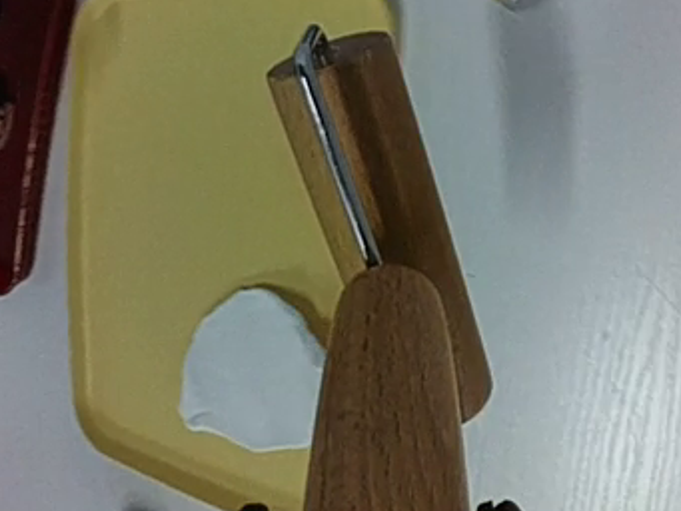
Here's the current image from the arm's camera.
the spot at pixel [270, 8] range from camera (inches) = 13.3
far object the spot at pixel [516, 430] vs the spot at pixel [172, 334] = spot at pixel [172, 334]
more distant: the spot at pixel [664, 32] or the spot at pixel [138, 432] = spot at pixel [138, 432]
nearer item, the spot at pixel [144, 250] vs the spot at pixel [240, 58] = spot at pixel [240, 58]
